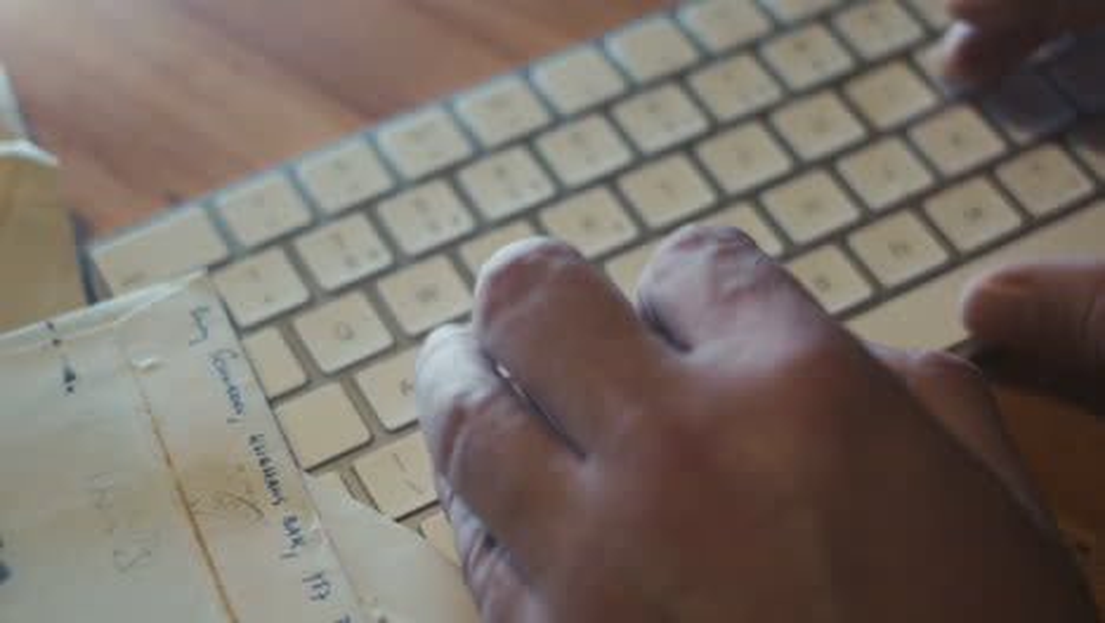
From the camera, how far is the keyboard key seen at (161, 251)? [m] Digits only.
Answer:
0.325
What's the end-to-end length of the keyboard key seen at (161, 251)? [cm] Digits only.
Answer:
2.4
